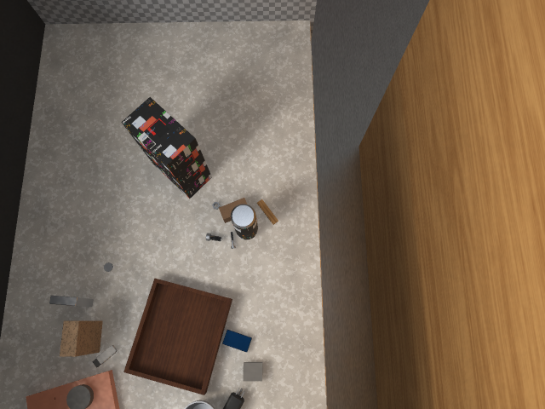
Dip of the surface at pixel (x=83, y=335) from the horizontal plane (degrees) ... 90
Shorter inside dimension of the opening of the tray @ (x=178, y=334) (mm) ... 160
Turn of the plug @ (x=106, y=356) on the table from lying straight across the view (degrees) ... 41
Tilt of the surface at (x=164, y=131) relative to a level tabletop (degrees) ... 0
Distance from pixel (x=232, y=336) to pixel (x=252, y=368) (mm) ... 79
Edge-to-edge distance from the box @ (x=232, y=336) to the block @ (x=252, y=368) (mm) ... 20
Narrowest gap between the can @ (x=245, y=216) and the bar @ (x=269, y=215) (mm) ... 30
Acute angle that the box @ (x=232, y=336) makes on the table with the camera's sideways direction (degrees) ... 18
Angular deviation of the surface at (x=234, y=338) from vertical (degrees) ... 89
